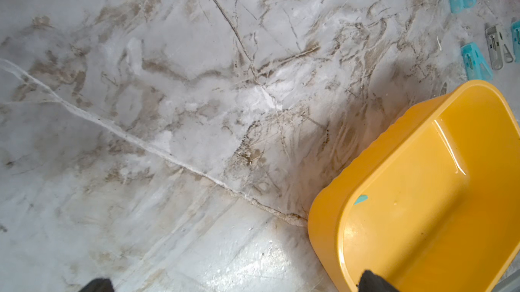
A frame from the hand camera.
The side of the gripper that the yellow storage box at 425,214 is on is the right.
To be level with the yellow storage box at 425,214, the gripper must still advance 17.5 cm.
